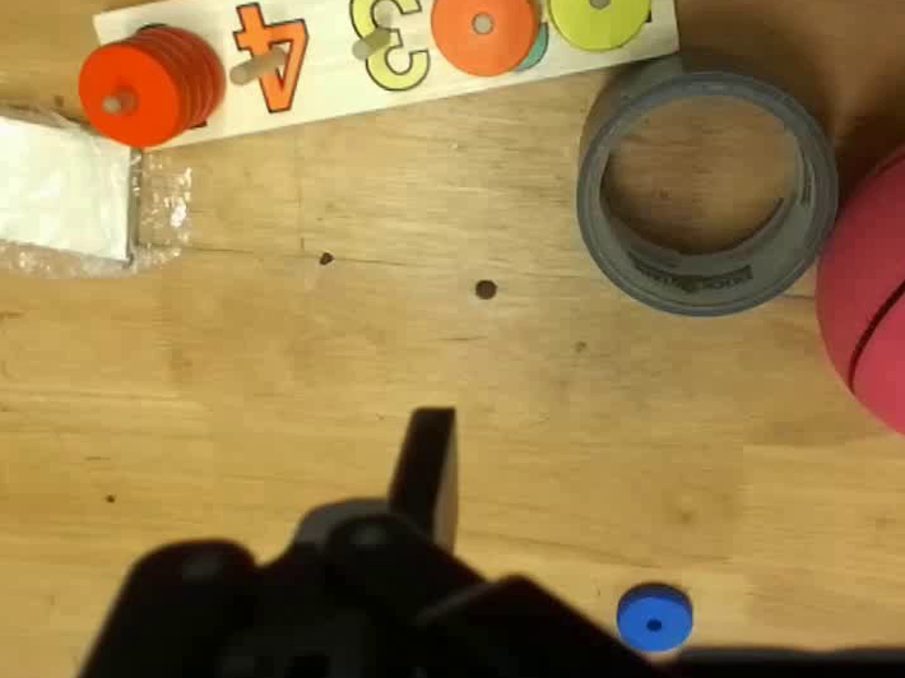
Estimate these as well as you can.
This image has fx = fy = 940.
Q1. Counting pixel columns from the left edge, does the tape at (724, 282) come after the middle column?
A1. yes

Q2. If this photo were turned upside down, which would then appear higher in it: the blue disc at (657, 611) or the tape at (724, 282)?
A2. the blue disc

